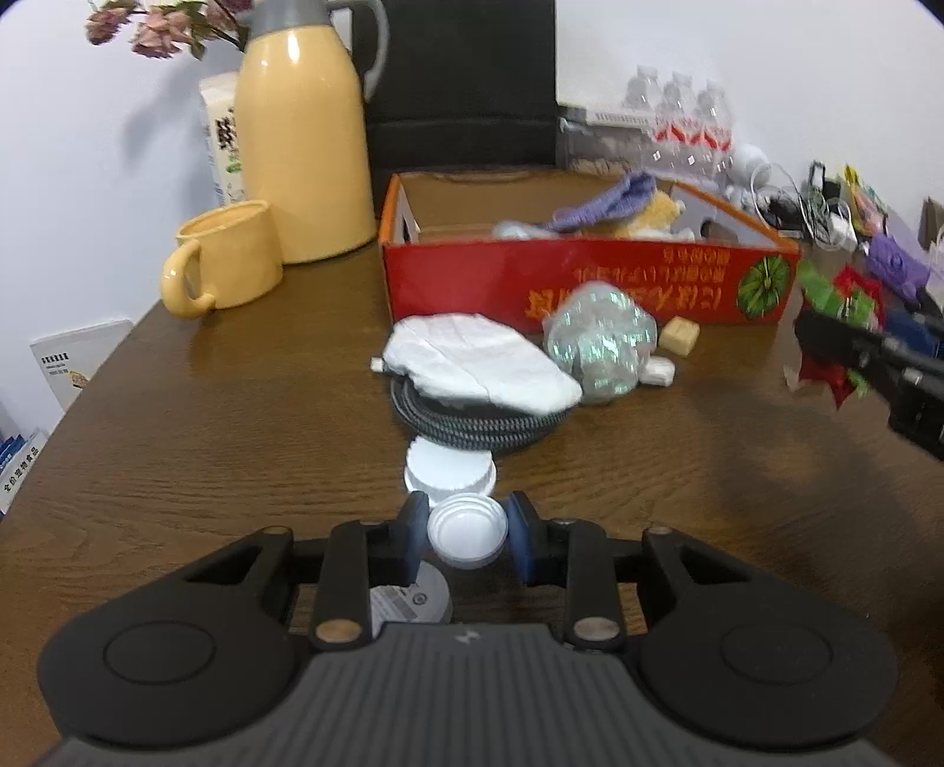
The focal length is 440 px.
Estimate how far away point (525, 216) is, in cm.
45.9
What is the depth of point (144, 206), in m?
0.576
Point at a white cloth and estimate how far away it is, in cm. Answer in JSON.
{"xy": [478, 369], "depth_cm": 20.4}
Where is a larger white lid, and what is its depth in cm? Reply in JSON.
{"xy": [450, 468], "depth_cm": 18.4}
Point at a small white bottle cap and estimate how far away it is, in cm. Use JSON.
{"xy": [468, 537], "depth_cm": 13.1}
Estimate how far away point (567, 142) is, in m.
0.491
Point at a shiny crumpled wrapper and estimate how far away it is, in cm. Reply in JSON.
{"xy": [602, 346], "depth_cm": 20.8}
